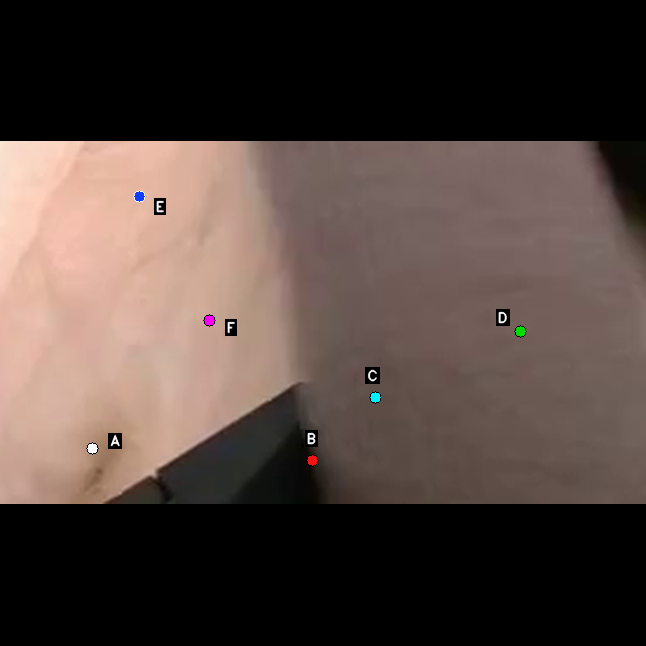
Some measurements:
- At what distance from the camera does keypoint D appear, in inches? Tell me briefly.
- It's about 3.4 inches away.
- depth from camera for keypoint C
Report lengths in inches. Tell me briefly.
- About 3.5 inches.
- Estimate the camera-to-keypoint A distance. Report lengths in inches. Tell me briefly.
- About 4.4 inches.
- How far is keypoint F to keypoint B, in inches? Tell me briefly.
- About 1.2 inches apart.
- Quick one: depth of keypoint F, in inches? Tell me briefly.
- It's about 4.5 inches away.
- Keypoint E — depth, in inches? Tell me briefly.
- The camera is 4.7 inches from keypoint E.
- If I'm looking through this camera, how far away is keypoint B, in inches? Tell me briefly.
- It's about 3.7 inches away.
